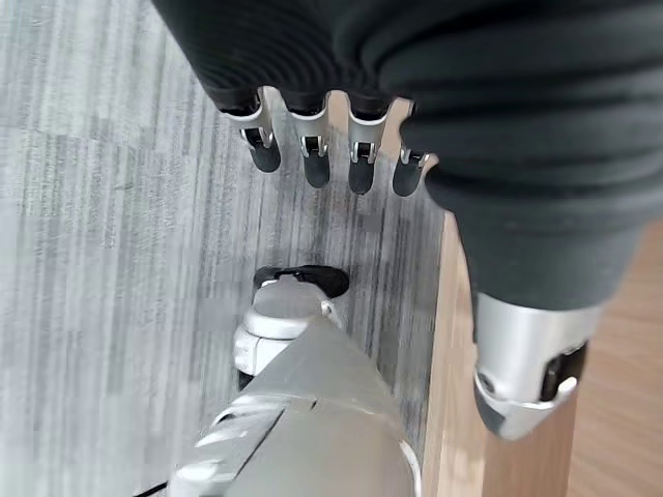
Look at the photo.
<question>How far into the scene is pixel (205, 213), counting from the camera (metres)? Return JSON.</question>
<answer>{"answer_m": 0.588}</answer>
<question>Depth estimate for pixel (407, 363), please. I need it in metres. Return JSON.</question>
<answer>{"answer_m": 0.707}</answer>
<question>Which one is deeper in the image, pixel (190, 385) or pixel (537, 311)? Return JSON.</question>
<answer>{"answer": "pixel (190, 385)"}</answer>
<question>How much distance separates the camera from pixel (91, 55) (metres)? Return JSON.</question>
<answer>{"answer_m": 0.535}</answer>
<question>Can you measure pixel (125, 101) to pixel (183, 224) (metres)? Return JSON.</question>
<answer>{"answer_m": 0.221}</answer>
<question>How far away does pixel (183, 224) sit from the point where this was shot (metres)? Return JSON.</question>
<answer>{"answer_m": 0.580}</answer>
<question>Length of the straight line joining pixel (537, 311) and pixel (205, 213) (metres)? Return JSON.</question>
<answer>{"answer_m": 0.603}</answer>
